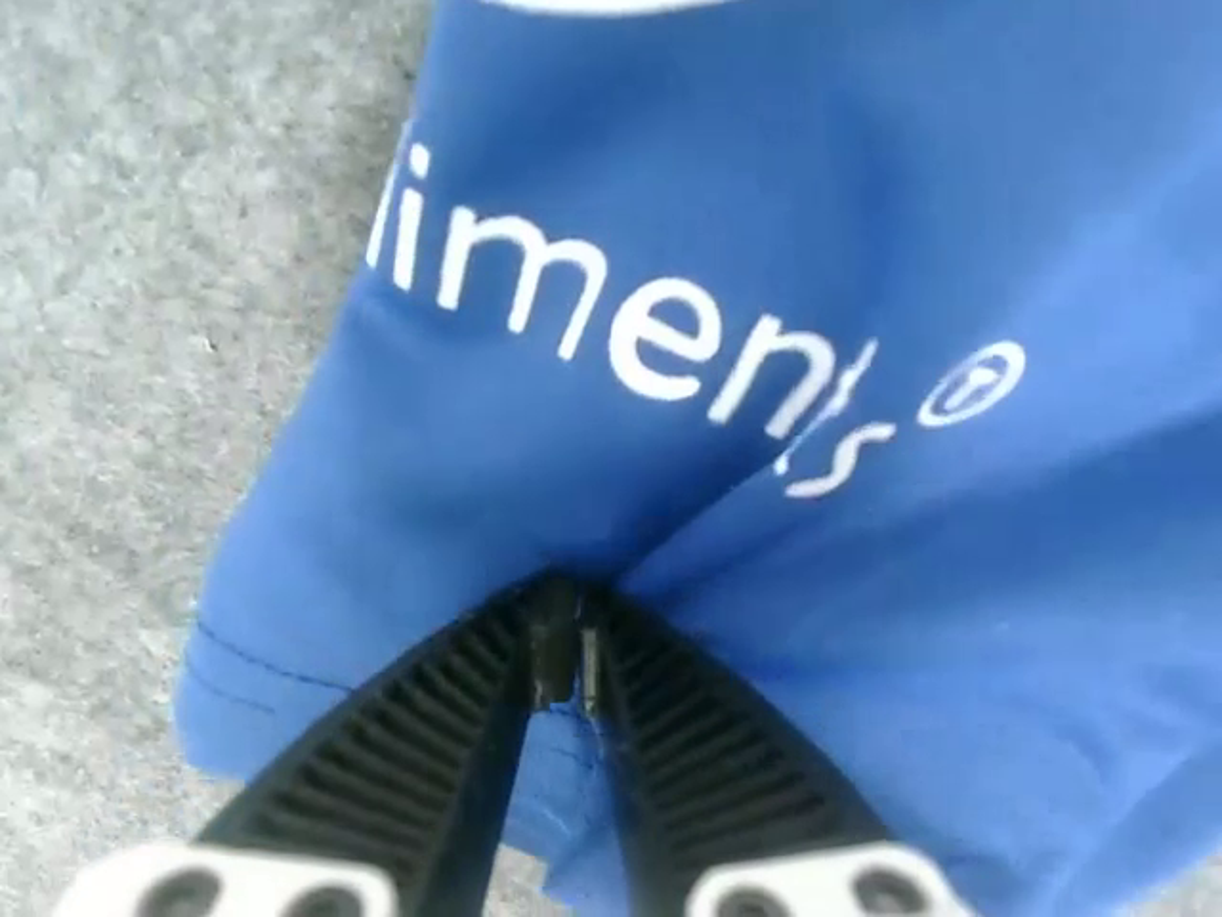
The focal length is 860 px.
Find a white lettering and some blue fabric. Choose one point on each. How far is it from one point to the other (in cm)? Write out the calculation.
White lettering: pixel (634, 325), depth: about 13.1 cm
Blue fabric: pixel (854, 381), depth: about 13.4 cm
Offset in the image plane: about 3.5 cm
Depth offset = 13.4 - 13.1 = 0.3 cm
Straight-line distance = sqrt(offset in the image plane^2 + depth offset^2) = sqrt(3.5^2 + 0.3^2) = 3.5 cm
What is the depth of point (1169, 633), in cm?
14.5
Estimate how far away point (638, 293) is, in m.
0.13
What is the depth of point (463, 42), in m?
0.12
